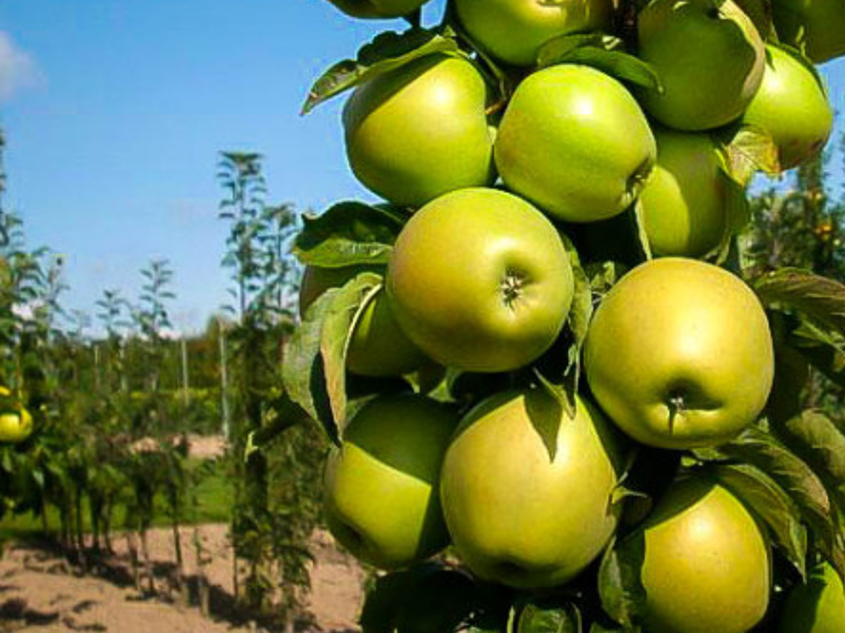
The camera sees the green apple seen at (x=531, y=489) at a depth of 66 centimeters.
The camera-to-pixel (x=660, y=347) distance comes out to 66 centimeters.
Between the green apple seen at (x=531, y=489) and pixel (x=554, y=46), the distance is 18 centimeters.
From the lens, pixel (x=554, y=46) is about 71 centimeters away.
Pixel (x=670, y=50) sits 71 centimeters from the camera.
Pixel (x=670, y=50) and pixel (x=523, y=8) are 6 centimeters apart.
